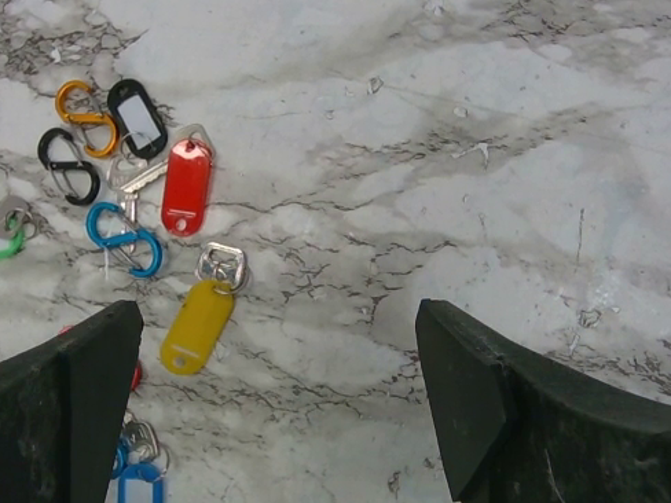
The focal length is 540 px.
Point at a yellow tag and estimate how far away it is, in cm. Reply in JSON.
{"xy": [204, 316], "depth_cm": 25.3}
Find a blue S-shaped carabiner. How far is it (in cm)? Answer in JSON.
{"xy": [139, 234], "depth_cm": 26.8}
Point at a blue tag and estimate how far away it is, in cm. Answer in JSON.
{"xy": [139, 499], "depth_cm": 25.7}
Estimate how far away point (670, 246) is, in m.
0.212
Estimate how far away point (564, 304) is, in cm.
22.0
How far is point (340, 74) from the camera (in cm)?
25.8
